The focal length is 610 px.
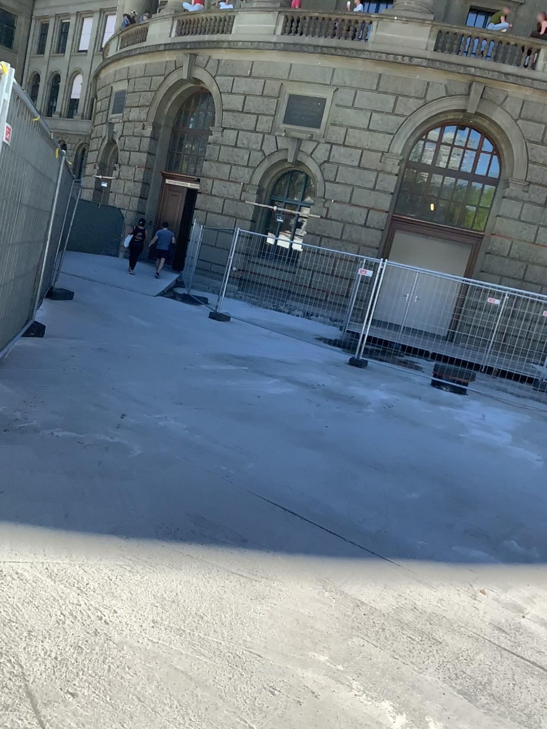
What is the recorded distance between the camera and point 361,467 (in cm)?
478

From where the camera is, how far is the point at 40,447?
3.56 m

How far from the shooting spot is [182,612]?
2.32 metres

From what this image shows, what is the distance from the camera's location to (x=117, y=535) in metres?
2.76

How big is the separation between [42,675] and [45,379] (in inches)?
132

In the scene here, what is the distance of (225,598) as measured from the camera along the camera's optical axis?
2.49 metres

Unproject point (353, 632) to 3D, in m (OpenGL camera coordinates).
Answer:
(0.32, -1.09, -2.47)

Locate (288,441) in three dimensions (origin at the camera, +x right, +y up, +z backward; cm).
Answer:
(11, -64, -498)

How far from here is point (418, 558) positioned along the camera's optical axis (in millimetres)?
3344

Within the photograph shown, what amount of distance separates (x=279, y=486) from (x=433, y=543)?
993 mm

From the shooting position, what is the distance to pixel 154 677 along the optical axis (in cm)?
194

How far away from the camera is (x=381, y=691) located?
85.0 inches

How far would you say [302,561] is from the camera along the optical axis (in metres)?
2.97

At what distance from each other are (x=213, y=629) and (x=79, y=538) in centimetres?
77

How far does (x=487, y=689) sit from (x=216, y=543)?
1.30 m

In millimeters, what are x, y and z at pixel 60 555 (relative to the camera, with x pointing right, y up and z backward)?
(-873, -784, -2482)

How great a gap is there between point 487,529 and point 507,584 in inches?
31.0
